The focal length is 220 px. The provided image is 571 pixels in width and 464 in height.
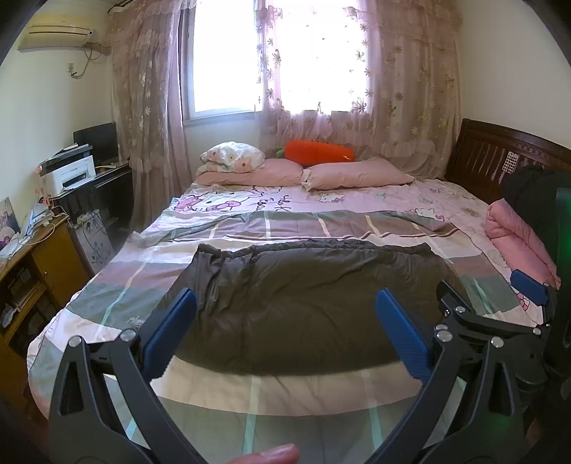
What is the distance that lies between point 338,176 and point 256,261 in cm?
95.8

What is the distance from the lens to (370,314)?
0.33 meters

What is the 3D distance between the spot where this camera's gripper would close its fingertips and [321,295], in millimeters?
247

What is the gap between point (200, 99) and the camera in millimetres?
1516

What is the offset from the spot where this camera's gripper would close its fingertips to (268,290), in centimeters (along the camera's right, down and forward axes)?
(-2.9, 7.4, 23.9)

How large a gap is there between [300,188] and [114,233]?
1.68m

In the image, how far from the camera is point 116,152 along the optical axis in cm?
155.6

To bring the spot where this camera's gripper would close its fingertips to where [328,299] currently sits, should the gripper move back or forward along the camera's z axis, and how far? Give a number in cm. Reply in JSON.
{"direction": "forward", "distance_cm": 21.9}

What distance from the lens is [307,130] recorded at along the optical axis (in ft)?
5.02

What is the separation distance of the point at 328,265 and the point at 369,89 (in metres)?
1.57

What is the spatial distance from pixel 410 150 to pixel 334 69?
0.87 meters

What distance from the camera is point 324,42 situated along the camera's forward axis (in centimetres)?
117.8

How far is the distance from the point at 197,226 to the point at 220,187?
1.676 feet

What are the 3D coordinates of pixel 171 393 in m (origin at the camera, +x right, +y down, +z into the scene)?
(-0.208, 0.302, 0.271)

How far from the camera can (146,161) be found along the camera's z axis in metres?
1.43

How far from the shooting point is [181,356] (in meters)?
0.33

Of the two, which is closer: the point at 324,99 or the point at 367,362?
the point at 367,362

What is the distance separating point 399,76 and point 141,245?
1.98 meters

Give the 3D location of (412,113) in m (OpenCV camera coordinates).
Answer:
(1.019, -0.922, 1.376)

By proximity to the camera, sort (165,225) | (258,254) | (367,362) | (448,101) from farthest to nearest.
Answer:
(448,101) → (165,225) → (258,254) → (367,362)

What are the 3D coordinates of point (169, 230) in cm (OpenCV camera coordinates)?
(-47.3, 1.2, 80.6)

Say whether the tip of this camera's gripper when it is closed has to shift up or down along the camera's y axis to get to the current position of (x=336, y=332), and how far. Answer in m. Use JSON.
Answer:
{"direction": "down", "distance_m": 0.135}

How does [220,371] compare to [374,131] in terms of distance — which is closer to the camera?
[220,371]

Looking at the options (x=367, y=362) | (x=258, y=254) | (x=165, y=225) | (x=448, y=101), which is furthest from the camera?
(x=448, y=101)

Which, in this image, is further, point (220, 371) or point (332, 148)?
point (332, 148)

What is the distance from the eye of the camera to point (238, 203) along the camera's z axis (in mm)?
1062

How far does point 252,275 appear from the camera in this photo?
0.40 m
